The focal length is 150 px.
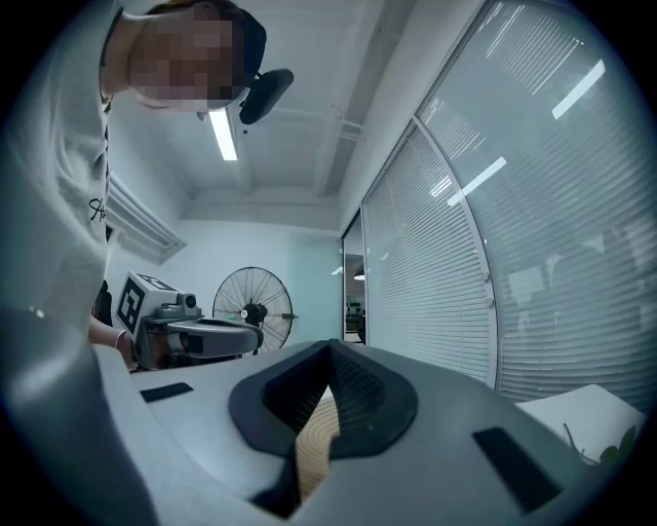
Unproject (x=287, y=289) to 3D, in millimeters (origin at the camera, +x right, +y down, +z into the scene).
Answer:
(-606, 366, 2216)

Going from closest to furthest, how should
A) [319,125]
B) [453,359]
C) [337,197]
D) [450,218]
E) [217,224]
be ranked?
[453,359] < [450,218] < [319,125] < [217,224] < [337,197]

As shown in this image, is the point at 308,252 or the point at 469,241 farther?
the point at 308,252

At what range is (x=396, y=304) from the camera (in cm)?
102.8

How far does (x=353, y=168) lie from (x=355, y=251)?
1.319 metres

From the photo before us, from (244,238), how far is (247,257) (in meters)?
0.333

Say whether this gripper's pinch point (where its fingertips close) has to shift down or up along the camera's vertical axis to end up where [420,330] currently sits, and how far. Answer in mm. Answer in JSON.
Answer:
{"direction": "down", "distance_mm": 322}

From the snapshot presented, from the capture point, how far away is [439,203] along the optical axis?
695mm

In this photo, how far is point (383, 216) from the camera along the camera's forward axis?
4.271 ft

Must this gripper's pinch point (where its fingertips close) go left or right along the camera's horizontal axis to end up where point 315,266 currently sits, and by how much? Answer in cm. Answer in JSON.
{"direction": "left", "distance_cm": 20.7}

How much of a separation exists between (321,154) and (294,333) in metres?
2.720

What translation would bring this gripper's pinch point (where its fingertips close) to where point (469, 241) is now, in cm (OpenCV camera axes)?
(60.4, -14.8, 42.1)

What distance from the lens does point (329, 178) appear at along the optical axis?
271.6 centimetres

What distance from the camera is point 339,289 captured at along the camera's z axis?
238.4cm

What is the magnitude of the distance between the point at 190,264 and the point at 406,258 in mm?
2925

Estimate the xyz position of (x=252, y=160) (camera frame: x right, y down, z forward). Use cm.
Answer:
(-132.2, -176.9, 221.3)

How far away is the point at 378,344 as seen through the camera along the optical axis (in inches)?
46.95

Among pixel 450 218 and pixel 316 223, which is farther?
pixel 316 223

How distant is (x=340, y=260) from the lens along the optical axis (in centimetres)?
253.1

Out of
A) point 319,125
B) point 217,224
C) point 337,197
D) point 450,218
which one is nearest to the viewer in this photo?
point 450,218

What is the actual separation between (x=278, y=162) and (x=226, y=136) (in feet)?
3.810

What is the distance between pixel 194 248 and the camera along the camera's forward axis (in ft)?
6.871

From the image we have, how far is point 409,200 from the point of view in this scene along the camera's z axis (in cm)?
95.8

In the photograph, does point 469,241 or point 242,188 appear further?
point 242,188

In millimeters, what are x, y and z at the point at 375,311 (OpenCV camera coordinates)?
(405, 421, 1312)

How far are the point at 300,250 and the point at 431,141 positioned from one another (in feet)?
6.964

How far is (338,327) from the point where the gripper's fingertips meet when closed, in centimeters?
229.6
